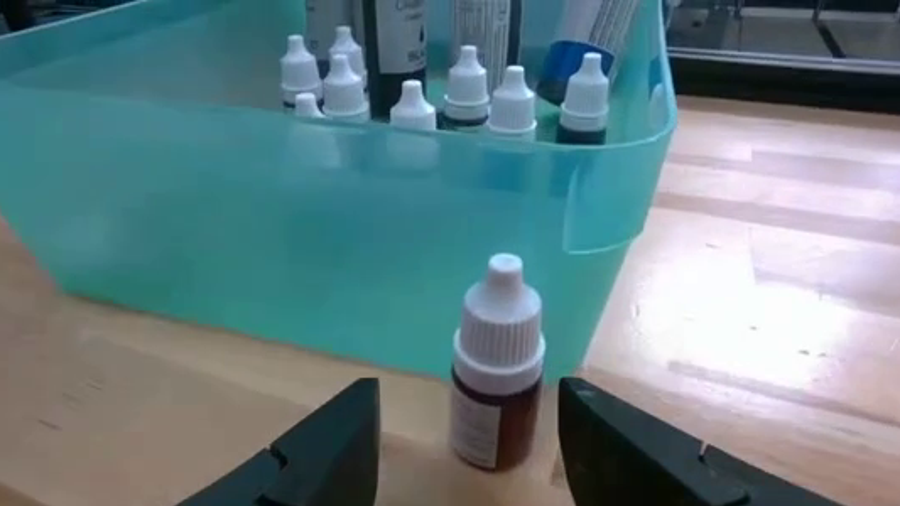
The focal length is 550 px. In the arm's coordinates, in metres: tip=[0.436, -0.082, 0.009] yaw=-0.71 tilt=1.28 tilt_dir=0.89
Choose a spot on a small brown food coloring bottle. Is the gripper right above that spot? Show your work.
Small brown food coloring bottle: at (497, 375)
Spot straight below the gripper: (476, 397)
Gap right in the image ≈ 0.003 m
Gap up in the image ≈ -0.002 m
Image right, in the arm's axes = (cos(yaw), sin(yaw)) = (cos(-0.71), sin(-0.71)) = (0.758, -0.652)
Image up, in the arm's axes = (-sin(yaw), cos(yaw)) = (0.652, 0.758)
Move = gap right × image right + gap up × image up = 0.003 × (0.758, -0.652) + (-0.002) × (0.652, 0.758) = (0.001, -0.003) m
Target = tip + move = (0.436, -0.082) + (0.001, -0.003) = (0.437, -0.085) m
Length of the move = √(0.001² + (-0.003)²) = 0.003 m
Lined up (within 0.02 m)? 0.003 < 0.02, so yes
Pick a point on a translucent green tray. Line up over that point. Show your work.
Translucent green tray: at (213, 203)
Spot straight below the gripper: (476, 397)
Gap right in the image ≈ -0.060 m
Gap up in the image ≈ 0.044 m
Image right, in the arm's axes = (cos(yaw), sin(yaw)) = (cos(-0.71), sin(-0.71)) = (0.758, -0.652)
Image up, in the arm's axes = (-sin(yaw), cos(yaw)) = (0.652, 0.758)
Move = gap right × image right + gap up × image up = -0.060 × (0.758, -0.652) + 0.044 × (0.652, 0.758) = (-0.017, 0.072) m
Target = tip + move = (0.436, -0.082) + (-0.017, 0.072) = (0.419, -0.010) m
Length of the move = √((-0.017)² + 0.072²) = 0.074 m
Already lined up (within 0.02 m)? 0.074 ≥ 0.02, so no
